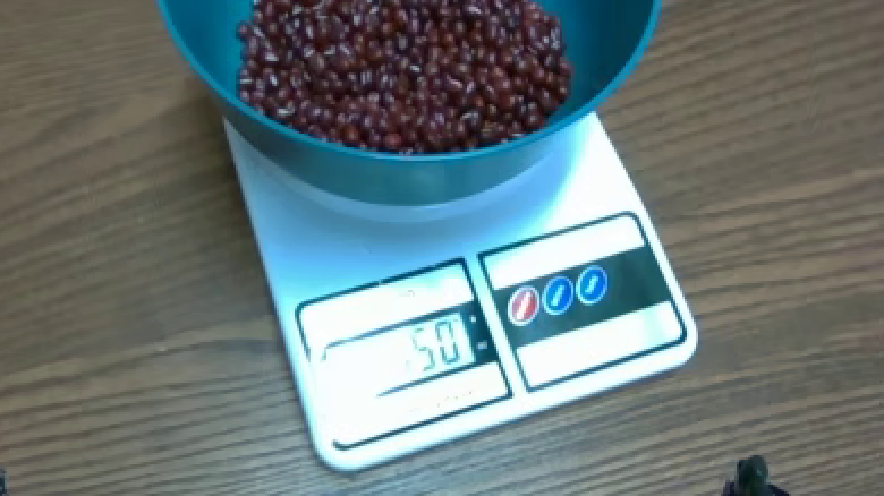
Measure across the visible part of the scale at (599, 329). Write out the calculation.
Actual size ≈ 15.1 cm
Edges: (276, 303), (637, 197)
Size in pixels = √((637 - 276)² + (303 - 197)²) = 376 px
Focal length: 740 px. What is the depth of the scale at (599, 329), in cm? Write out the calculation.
Distance from the camera = focal length × actual size / size in pixels = 740 × 15.1 / 376 = 29.7 cm
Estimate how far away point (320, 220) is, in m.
0.288
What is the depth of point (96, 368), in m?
0.284
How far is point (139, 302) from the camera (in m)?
0.296
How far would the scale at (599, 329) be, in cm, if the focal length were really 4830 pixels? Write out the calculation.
Distance from the camera = focal length × actual size / size in pixels = 4830 × 15.1 / 376 = 194.0 cm
